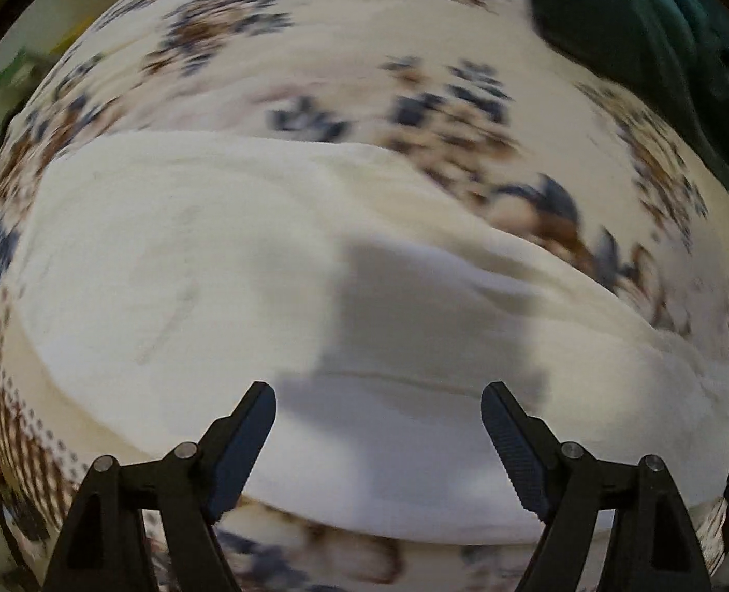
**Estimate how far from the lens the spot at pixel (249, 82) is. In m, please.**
0.224

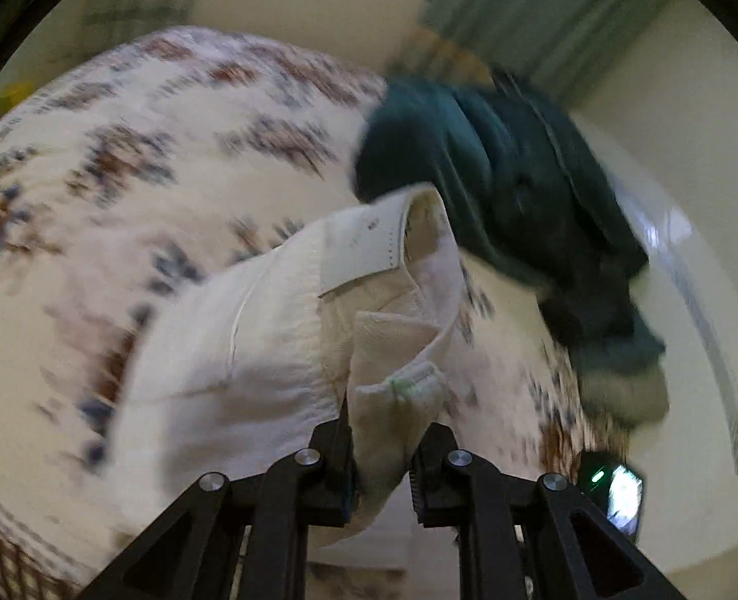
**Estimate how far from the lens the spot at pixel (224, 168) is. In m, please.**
0.398

